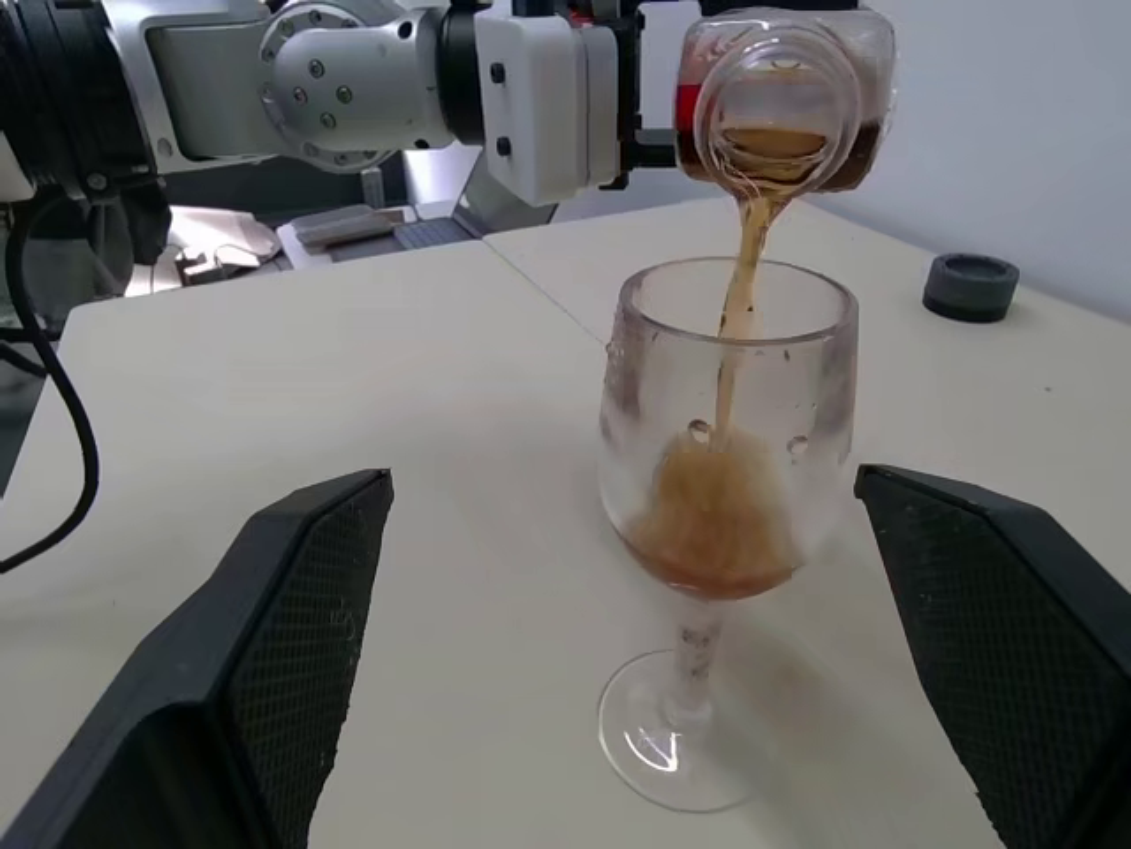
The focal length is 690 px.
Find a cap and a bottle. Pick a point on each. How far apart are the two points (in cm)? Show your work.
Cap: pixel (972, 287), depth ~ 54.9 cm
Bottle: pixel (783, 89), depth ~ 17.0 cm
Gap across the image ~ 27.9 cm
Depth gap = 54.9 - 17.0 = 37.9 cm
Distance = sqrt(gap across the image**2 + depth gap**2) = sqrt(27.9**2 + 37.9**2) = 47.1 cm
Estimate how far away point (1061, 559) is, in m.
0.069
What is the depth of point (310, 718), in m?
0.070
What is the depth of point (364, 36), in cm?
23.5
